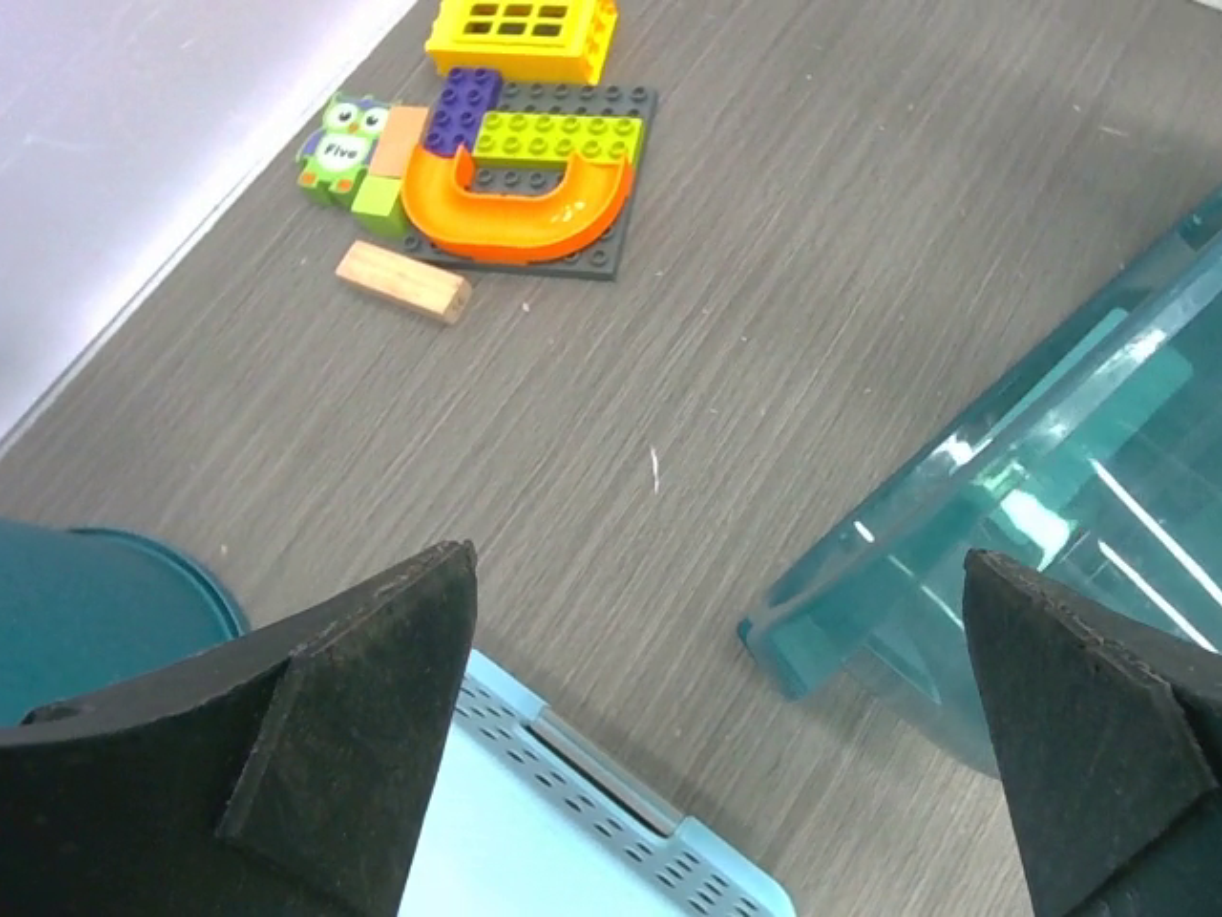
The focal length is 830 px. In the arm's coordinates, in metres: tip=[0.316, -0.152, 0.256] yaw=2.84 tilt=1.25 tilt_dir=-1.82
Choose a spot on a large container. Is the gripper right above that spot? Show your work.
Large container: pixel (60, 610)
Where the gripper would land: (801, 697)
Gap right in the image ≈ -0.287 m
Gap up in the image ≈ 0.026 m
Image right, in the arm's axes = (cos(yaw), sin(yaw)) = (cos(2.84), sin(2.84)) = (-0.955, 0.297)
Image up, in the arm's axes = (-sin(yaw), cos(yaw)) = (-0.297, -0.955)
Move = gap right · image right + gap up · image up = -0.287 · (-0.955, 0.297) + 0.026 · (-0.297, -0.955) = (0.266, -0.110) m
New position = tip + move = (0.316, -0.152) + (0.266, -0.110) = (0.582, -0.262) m
Distance to move = √(0.266² + (-0.110)²) = 0.288 m
Lined up (within 0.02 m)? 0.288 ≥ 0.02, so no
